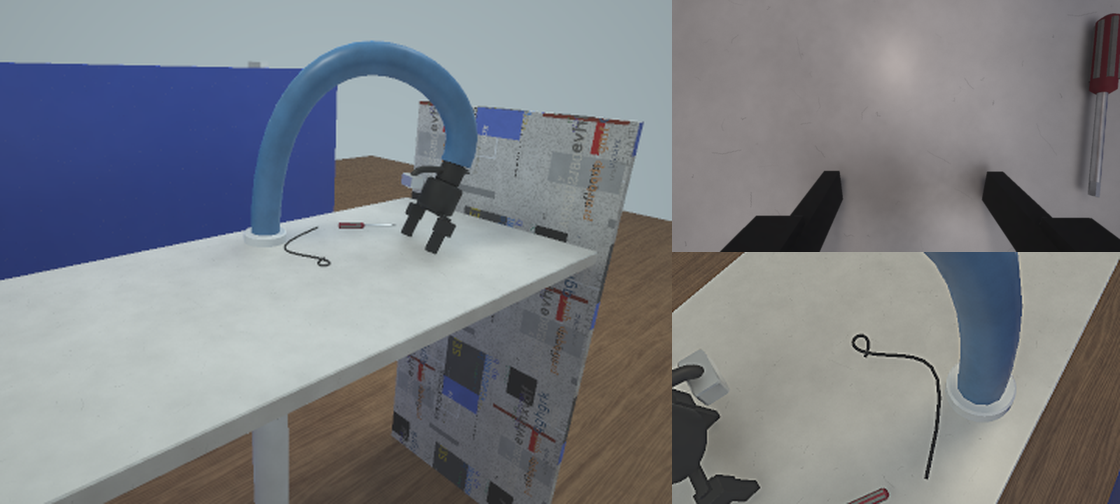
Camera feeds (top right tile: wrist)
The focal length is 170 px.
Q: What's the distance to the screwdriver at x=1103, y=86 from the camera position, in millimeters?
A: It's 117 millimeters away.
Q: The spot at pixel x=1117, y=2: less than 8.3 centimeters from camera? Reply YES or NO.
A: NO
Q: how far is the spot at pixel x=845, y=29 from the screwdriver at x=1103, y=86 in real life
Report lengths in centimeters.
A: About 19.7 centimeters.
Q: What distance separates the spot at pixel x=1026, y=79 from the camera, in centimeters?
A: 13.0 centimeters or so.
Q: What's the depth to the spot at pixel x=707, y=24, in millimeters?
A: It's about 143 millimeters away.
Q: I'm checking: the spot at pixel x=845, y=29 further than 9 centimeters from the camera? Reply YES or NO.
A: YES
